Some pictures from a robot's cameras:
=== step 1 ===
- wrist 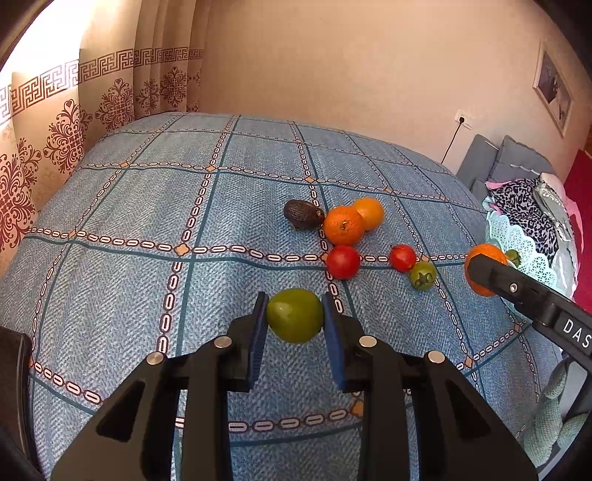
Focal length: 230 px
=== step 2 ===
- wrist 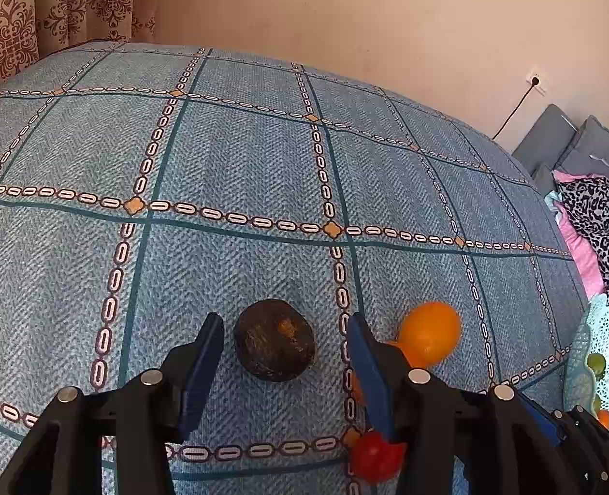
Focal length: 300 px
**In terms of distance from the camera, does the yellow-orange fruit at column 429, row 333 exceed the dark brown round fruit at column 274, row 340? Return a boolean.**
true

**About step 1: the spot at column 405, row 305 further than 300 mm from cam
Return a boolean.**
false

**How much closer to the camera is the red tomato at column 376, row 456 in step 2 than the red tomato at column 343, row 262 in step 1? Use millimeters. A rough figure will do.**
68 mm

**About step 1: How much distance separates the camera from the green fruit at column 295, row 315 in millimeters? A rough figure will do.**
approx. 102 mm

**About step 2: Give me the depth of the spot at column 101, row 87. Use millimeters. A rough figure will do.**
approx. 196 mm

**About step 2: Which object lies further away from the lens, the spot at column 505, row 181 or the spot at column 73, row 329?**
the spot at column 505, row 181

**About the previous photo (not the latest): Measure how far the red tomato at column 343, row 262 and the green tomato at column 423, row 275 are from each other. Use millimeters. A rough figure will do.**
approx. 80 mm

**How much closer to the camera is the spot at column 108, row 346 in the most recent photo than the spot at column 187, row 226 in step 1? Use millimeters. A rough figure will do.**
77 mm

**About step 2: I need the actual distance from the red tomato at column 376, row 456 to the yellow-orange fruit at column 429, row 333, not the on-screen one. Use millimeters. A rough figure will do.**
approx. 71 mm

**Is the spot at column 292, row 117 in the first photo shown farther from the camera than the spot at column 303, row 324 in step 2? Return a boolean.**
true

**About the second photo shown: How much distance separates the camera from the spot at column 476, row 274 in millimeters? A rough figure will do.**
approx. 225 mm

